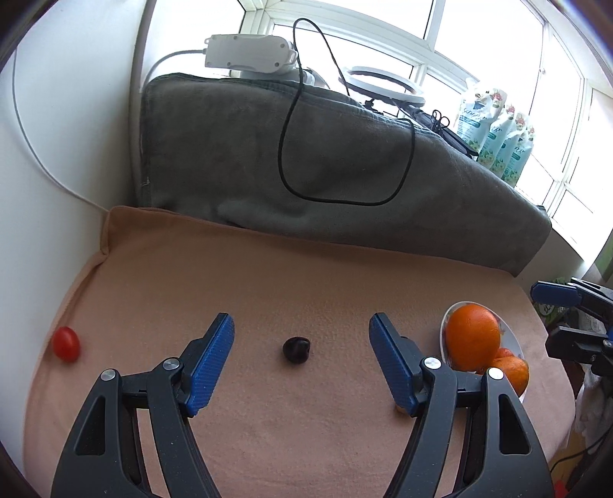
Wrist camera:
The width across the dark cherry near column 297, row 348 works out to 24 millimetres.
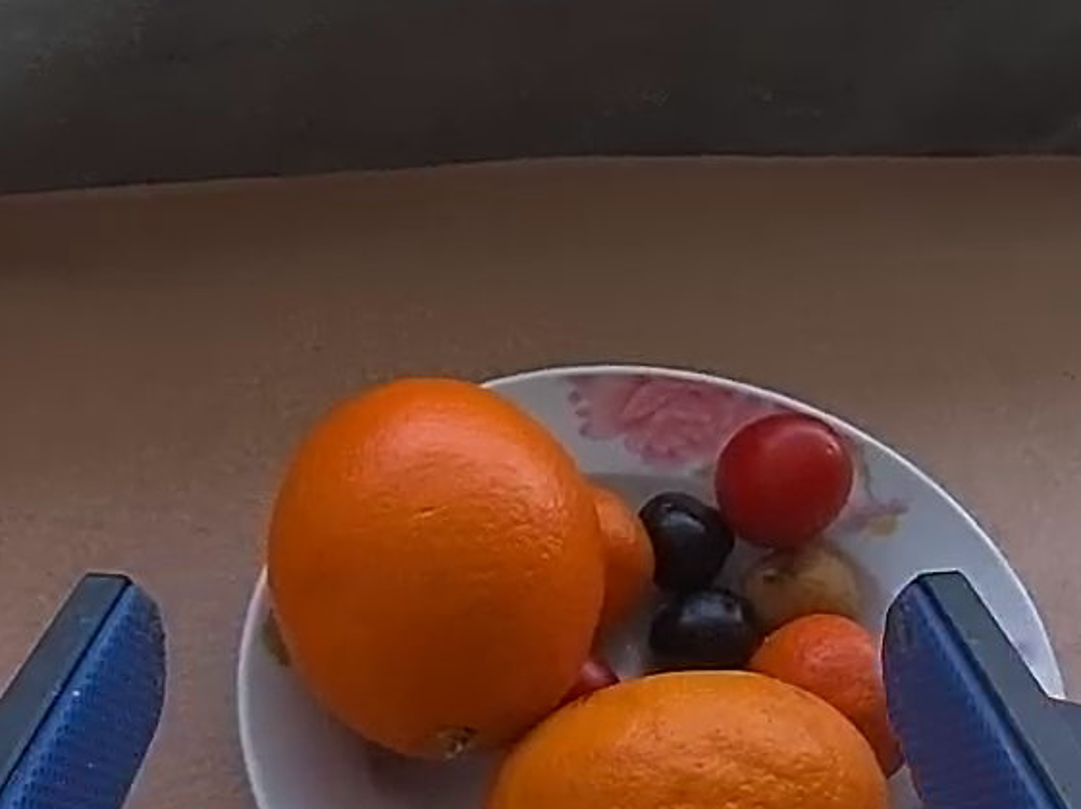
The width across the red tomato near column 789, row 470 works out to 32 millimetres.
